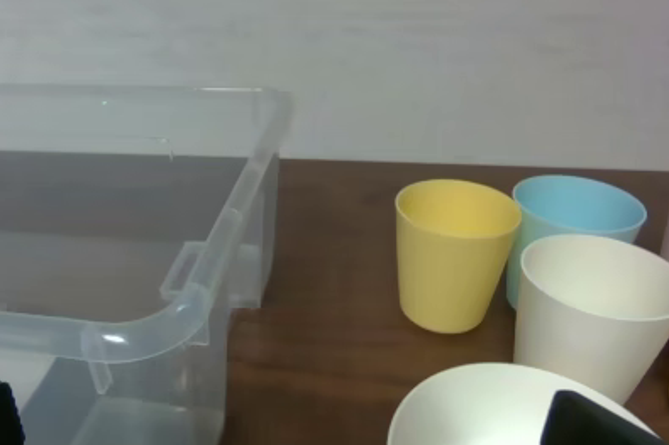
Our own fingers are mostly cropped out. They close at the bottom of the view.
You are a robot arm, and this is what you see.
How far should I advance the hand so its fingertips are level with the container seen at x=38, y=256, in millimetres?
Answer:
320 millimetres
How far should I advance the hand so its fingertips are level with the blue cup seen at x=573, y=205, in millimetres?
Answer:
268 millimetres
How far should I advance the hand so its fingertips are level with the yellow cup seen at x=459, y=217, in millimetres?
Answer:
263 millimetres
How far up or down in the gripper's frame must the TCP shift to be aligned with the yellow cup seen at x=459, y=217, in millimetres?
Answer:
down by 71 millimetres
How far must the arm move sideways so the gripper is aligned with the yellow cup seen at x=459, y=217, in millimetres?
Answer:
right by 122 millimetres
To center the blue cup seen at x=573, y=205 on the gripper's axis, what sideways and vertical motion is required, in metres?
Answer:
right by 0.198 metres, down by 0.064 metres
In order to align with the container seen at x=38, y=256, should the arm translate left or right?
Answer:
left
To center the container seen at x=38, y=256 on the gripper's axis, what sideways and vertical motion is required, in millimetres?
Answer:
left by 191 millimetres, down by 130 millimetres
